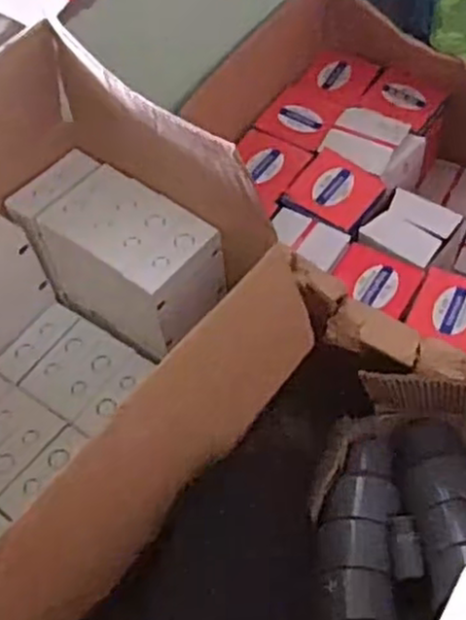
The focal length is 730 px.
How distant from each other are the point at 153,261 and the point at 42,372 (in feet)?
0.641

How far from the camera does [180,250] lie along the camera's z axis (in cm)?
76.2

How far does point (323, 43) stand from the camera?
1.256 metres

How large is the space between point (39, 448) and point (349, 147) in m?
0.662

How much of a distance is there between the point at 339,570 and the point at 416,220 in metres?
0.507

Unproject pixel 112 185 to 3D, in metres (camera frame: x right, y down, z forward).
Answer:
(-0.129, -0.138, 0.806)

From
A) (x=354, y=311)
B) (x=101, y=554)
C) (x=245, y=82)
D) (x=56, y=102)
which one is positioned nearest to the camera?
(x=101, y=554)

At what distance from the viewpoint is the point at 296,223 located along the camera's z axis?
1069mm

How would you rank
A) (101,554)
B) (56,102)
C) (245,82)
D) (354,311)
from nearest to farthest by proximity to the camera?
(101,554) → (56,102) → (354,311) → (245,82)

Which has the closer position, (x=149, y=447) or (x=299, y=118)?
(x=149, y=447)

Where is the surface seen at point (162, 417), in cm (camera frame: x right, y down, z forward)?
(-5.9, 9.2, 65.8)

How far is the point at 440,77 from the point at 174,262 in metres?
0.706

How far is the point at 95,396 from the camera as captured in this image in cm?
82.2

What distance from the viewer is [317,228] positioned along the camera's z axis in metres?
1.064

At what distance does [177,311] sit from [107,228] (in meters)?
0.112

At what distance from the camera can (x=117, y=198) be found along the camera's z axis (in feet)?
2.615

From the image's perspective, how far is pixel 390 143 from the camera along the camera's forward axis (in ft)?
3.751

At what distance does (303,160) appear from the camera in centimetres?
114.0

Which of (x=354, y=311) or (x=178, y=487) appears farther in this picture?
(x=354, y=311)

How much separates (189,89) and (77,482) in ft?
2.255

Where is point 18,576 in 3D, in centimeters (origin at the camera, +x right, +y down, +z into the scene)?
(-15.5, 19.5, 57.8)

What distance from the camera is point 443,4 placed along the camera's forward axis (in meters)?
1.215
